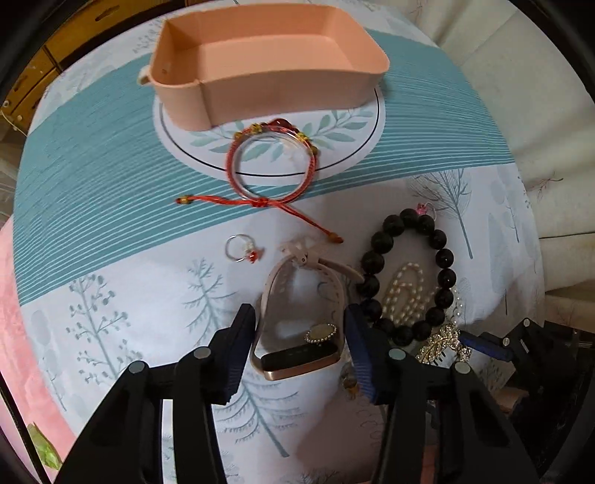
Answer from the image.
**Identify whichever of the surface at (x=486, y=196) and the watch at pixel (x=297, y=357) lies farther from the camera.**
surface at (x=486, y=196)

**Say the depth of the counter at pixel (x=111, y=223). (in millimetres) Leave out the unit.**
124

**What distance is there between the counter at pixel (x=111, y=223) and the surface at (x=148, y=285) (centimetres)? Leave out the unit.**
5.6

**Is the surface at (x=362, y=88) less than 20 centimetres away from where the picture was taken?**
yep

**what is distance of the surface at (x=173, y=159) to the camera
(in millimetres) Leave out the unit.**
136

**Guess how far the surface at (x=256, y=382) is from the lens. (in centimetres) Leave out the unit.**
13.1

